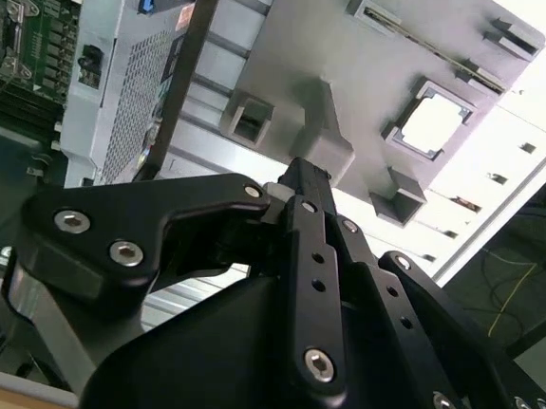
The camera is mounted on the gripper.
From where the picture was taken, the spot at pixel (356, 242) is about 116 millimeters away.
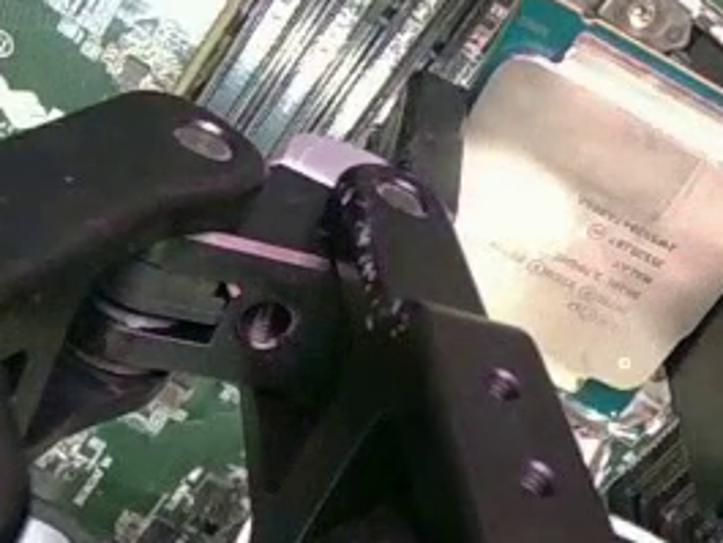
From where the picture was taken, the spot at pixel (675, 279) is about 143 millimeters away.
